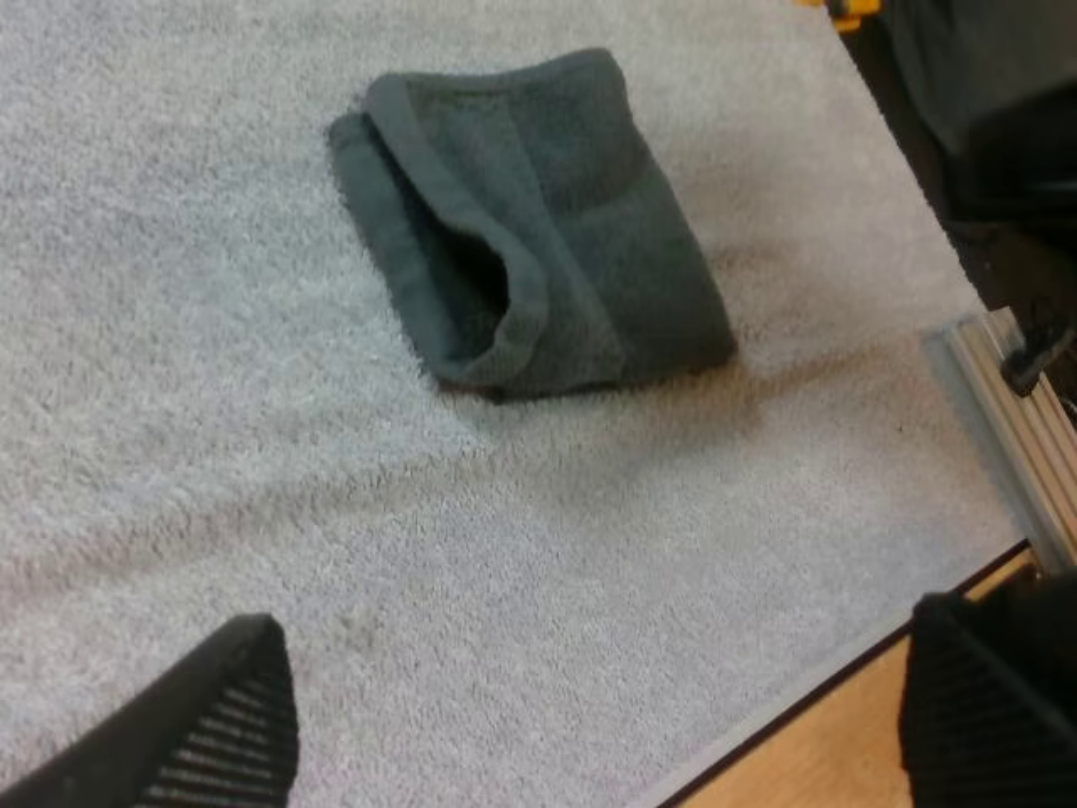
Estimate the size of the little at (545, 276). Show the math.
Physical size ≈ 13.8 cm
Edges: (454, 74), (595, 388)
Apparent size = √((595 − 454)² + (388 − 74)²) = 344 px
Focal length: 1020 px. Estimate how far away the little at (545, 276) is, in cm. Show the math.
Depth = focal length × physical size ÷ apparent size = 1020 × 13.8 ÷ 344 = 40.9 cm
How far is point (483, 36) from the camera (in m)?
0.470
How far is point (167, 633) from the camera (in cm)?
29.4
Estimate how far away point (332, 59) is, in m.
0.412
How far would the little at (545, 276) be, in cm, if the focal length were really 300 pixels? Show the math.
Depth = focal length × physical size ÷ apparent size = 300 × 13.8 ÷ 344 = 12.0 cm
